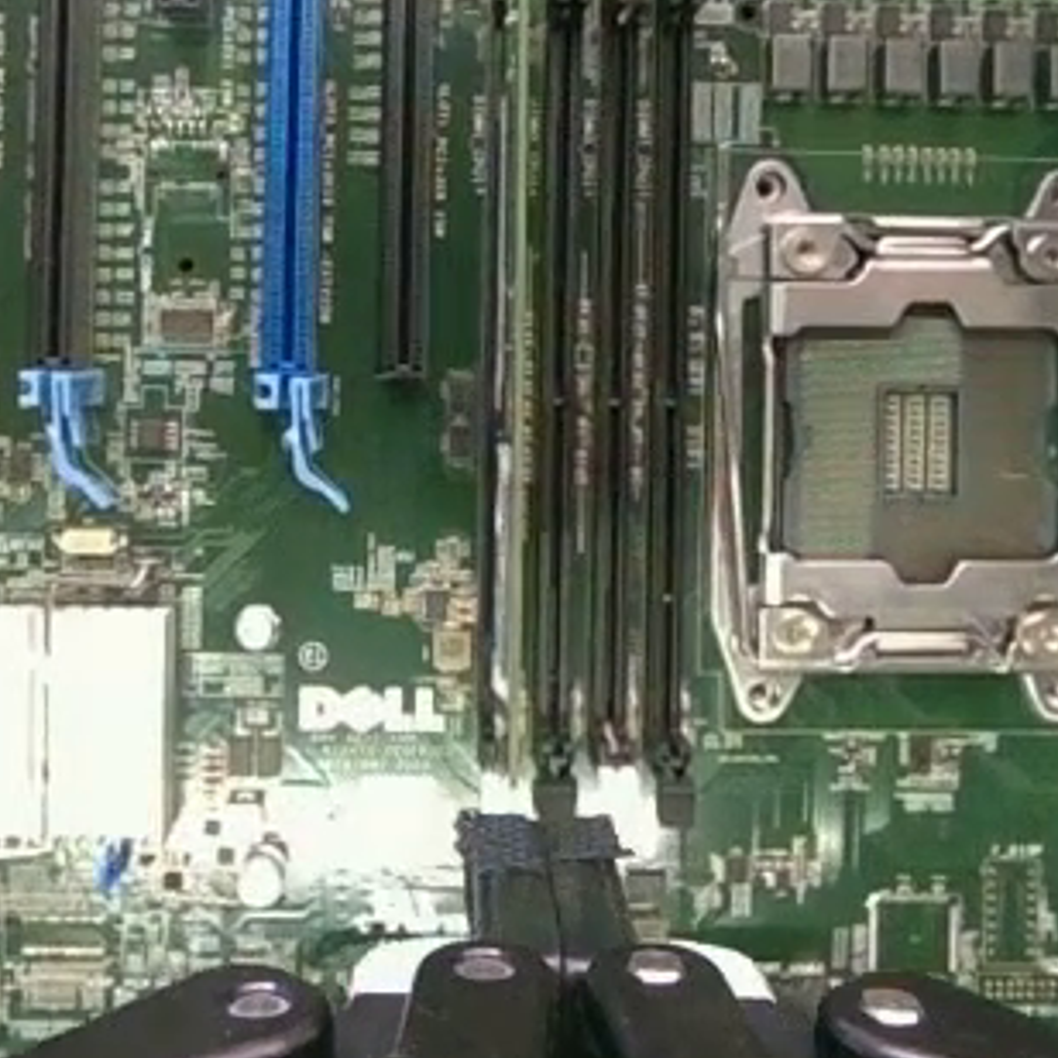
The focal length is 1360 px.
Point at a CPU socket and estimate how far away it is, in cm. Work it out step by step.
Pixel: (925, 510)
Endpoints: (927, 221), (927, 671)
Span in the image = 671 - 221 = 450 px
Actual span ≈ 8.3 cm
Depth = focal length × actual span / span in the image = 1360 × 8.3 / 450 = 25.1 cm
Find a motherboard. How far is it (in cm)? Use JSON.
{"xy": [565, 228], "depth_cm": 24.9}
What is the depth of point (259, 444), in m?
0.247
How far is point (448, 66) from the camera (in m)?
0.250
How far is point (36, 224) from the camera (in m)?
0.243
